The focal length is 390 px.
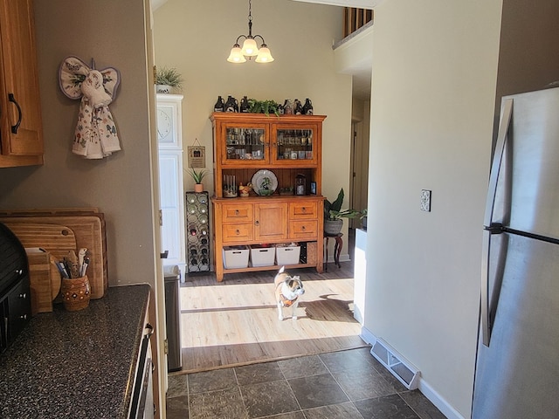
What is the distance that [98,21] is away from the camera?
143cm

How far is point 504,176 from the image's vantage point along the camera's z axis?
1.46m

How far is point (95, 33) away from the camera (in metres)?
1.44

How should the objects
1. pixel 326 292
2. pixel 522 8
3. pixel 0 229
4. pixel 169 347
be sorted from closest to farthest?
pixel 0 229 < pixel 522 8 < pixel 169 347 < pixel 326 292

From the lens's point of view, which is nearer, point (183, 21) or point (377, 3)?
point (377, 3)

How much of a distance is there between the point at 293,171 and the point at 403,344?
2917 mm

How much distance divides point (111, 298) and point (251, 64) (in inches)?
152

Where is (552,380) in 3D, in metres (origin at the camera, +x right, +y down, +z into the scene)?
(0.91, 0.57, 1.29)

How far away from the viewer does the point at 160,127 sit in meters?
4.23

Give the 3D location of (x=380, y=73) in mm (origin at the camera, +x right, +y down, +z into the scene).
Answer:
(687, -925, 2652)

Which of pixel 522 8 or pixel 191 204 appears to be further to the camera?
pixel 191 204

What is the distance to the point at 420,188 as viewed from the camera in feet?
7.40

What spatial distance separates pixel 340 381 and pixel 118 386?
5.94 feet

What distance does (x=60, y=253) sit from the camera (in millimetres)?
1405

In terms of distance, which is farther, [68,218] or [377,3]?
[377,3]

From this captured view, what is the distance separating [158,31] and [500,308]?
4.33m

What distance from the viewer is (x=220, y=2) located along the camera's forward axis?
4.51 metres

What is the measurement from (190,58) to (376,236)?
122 inches

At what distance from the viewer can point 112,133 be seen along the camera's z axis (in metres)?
1.46

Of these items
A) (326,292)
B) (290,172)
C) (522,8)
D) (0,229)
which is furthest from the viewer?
(290,172)

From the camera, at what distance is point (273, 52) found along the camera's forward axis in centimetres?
476

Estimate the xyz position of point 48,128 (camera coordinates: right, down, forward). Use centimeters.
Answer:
(-85, -30, 143)

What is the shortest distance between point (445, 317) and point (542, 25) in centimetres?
148
